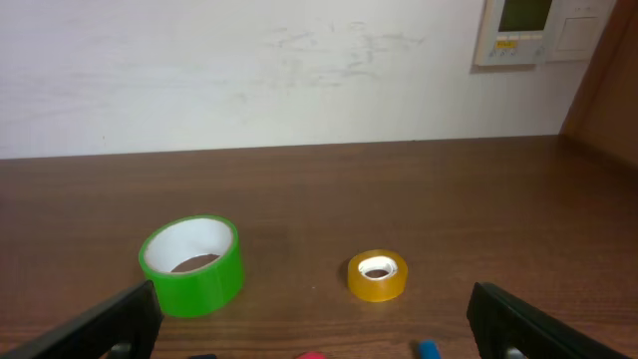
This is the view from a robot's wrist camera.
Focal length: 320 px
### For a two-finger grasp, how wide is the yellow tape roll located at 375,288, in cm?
Just about 5.6 cm.

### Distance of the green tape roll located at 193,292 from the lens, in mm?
Depth: 277 mm.

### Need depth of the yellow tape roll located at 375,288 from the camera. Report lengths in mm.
Maybe 297 mm.

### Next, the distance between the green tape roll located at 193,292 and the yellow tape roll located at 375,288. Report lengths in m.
About 0.161 m.

